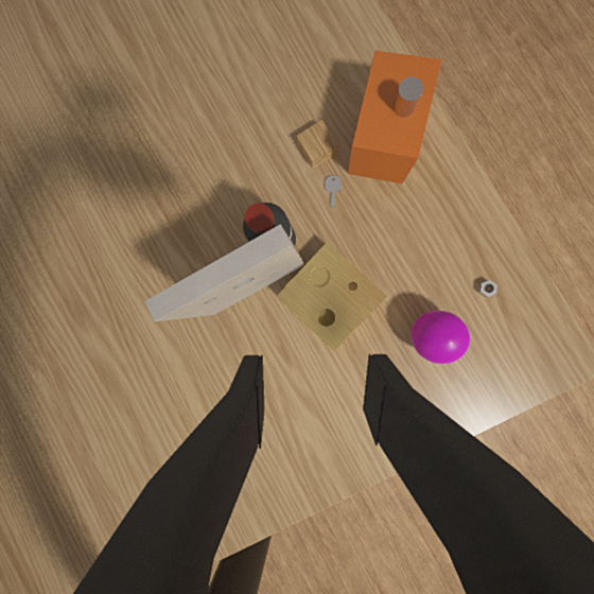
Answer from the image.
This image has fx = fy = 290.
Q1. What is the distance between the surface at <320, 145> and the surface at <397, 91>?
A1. Approximately 4.3 inches.

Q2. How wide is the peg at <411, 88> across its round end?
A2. Approximately 1.0 inches.

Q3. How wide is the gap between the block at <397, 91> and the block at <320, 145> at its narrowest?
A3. Approximately 0.9 inches.

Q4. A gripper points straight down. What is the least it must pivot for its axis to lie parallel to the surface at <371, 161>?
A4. Approximately 0°.

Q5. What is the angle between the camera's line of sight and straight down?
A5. Approximately 6°.

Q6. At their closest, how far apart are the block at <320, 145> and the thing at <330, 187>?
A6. Approximately 0.9 inches.

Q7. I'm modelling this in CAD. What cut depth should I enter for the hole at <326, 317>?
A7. Approximately 0.8 inches.

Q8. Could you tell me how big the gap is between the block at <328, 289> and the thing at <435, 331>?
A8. Approximately 1.9 inches.

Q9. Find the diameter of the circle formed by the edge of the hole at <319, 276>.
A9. Approximately 1.1 inches.

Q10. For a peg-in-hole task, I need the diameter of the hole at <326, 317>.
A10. Approximately 0.9 inches.

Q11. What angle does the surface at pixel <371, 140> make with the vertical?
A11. Approximately 90°.

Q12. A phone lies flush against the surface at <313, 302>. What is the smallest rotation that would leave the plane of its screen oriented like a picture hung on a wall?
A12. Approximately 90°.

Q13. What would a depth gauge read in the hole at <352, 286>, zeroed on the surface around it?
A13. Approximately 0.7 inches.

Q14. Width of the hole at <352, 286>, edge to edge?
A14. Approximately 0.5 inches.

